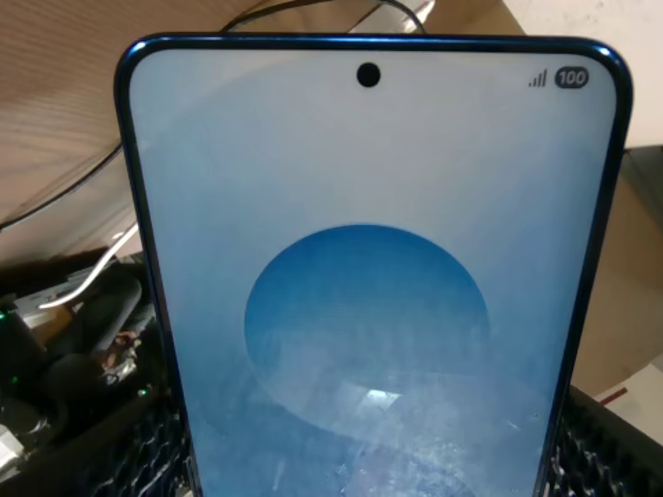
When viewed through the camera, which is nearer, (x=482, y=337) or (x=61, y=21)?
(x=482, y=337)

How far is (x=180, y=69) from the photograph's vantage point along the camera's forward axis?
0.070 metres

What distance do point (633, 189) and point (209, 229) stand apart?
0.977m

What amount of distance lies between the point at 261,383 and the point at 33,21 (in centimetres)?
21.6

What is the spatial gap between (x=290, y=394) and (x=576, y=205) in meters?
0.062

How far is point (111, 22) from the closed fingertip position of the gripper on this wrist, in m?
0.247

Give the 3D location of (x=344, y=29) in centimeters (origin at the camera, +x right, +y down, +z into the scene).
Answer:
(1.5, -23.2, 47.4)

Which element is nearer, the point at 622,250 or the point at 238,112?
the point at 238,112

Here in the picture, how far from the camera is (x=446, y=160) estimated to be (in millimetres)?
70

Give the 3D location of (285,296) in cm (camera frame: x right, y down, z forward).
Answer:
(-0.8, 0.9, 8.2)

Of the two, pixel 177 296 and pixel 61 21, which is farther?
pixel 61 21

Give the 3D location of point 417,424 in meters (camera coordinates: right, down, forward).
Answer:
(0.017, 0.035, 0.088)

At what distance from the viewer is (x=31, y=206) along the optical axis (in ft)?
1.266

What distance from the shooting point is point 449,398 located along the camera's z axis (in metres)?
0.085

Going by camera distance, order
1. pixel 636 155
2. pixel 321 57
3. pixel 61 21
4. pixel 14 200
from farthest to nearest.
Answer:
pixel 636 155 > pixel 14 200 > pixel 61 21 > pixel 321 57

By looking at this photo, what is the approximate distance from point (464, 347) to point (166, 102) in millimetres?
66

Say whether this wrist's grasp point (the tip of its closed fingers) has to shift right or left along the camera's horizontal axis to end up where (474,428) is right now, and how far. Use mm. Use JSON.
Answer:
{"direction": "right", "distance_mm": 21}

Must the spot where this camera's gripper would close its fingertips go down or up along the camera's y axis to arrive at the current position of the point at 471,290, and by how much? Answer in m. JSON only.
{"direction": "up", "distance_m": 0.026}

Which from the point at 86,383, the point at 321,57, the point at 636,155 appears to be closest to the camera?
the point at 321,57

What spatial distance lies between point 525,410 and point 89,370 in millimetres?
483

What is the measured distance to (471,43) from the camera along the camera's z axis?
0.212ft

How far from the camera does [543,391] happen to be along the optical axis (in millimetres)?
82

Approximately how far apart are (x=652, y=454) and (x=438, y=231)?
45 millimetres

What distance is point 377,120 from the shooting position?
0.069 m

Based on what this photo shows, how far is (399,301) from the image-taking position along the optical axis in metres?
0.080

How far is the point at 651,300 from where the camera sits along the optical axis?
84.3 cm

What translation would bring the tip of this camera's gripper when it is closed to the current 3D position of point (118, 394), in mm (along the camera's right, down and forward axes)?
(-211, 106, 351)
